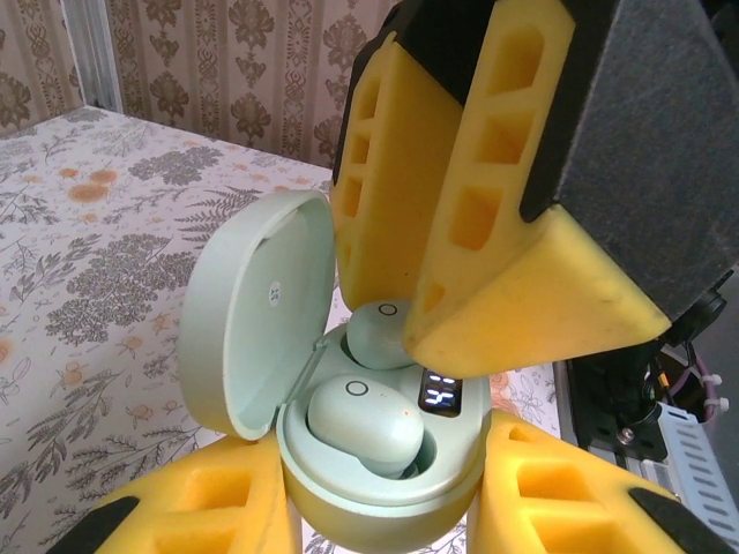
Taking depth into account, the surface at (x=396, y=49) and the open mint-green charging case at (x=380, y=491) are 9 cm apart.
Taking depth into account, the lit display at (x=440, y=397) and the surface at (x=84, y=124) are 74 cm apart.
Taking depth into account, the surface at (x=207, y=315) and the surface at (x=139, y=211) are 50 cm apart.
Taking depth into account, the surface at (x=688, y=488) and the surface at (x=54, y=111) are 91 cm apart.
